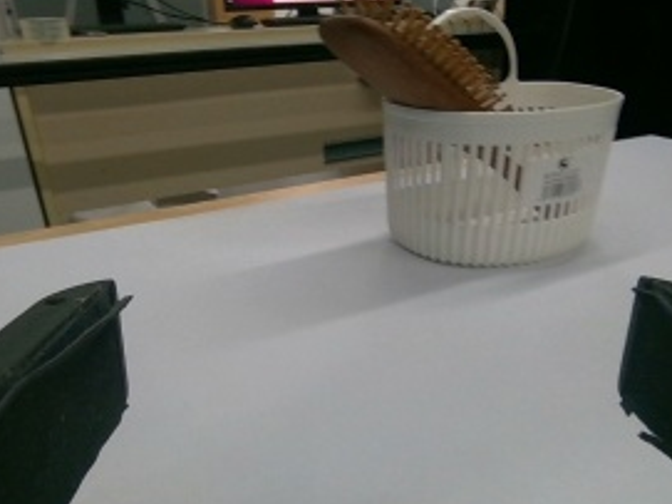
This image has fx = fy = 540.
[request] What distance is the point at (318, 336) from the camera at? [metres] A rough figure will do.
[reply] 0.29 metres
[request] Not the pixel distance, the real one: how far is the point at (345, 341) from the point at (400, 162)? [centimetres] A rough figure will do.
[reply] 14 centimetres
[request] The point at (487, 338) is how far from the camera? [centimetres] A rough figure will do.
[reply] 28 centimetres
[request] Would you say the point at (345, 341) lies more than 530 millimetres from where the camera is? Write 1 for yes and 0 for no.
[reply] 0
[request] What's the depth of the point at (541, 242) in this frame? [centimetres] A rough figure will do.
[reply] 36 centimetres
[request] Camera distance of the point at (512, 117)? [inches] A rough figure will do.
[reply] 12 inches
